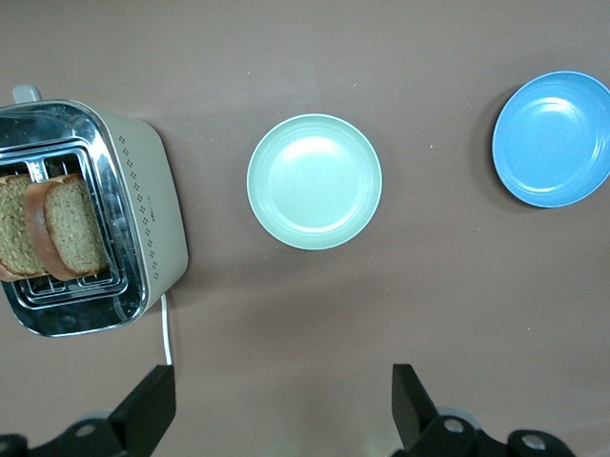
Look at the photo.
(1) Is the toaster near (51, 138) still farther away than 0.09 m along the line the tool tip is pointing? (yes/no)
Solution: yes
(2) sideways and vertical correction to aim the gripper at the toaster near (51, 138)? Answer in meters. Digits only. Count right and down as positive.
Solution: (-0.245, -0.138)
